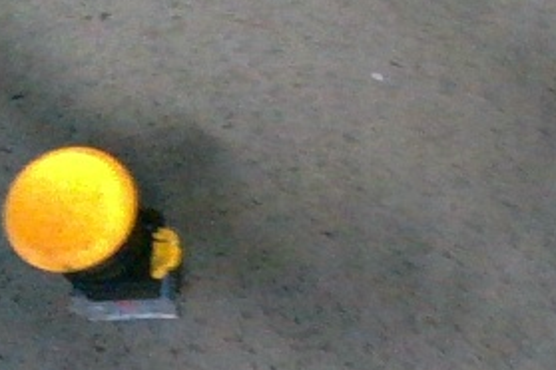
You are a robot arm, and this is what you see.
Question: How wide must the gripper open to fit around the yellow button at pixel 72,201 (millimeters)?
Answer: ~39 mm

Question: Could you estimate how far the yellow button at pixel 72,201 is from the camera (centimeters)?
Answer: ~22.9 cm

